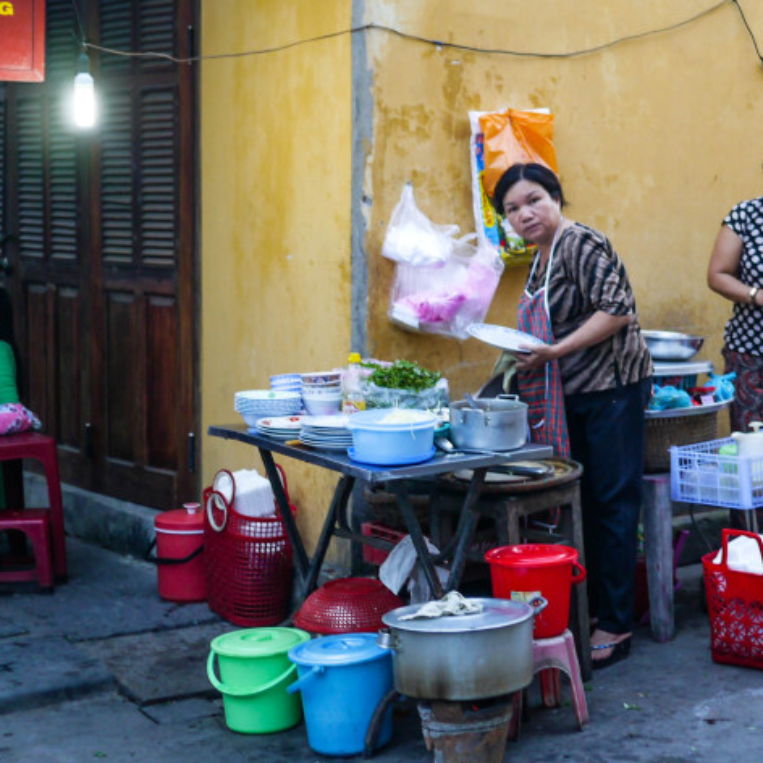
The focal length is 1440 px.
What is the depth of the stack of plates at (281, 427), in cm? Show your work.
Edge pixels: (255, 426), (301, 426)
Physical span ≈ 17.9 cm
Span in pixels = 301 − 255 = 46 px
Distance = focal length × physical span / span in pixels = 1440 × 17.9 / 46 = 560.3 cm
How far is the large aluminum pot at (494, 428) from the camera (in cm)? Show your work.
Edge pixels: (450, 424), (528, 424)
Physical span ≈ 28.0 cm
Span in pixels = 528 − 450 = 78 px
Distance = focal length × physical span / span in pixels = 1440 × 28.0 / 78 = 516.9 cm
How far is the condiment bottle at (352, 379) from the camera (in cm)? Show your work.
Edge pixels: (355, 352), (351, 412)
Physical span ≈ 23.0 cm
Span in pixels = √((355 − 351)² + (412 − 352)²) = 60 px
Distance = focal length × physical span / span in pixels = 1440 × 23.0 / 60 = 552.0 cm
